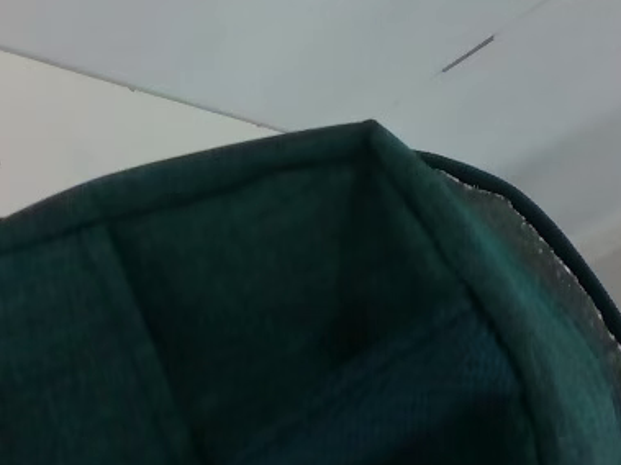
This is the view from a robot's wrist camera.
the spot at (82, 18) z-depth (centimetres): 47.6
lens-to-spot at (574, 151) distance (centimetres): 97.6
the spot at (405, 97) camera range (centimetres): 70.8
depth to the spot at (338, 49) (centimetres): 60.2
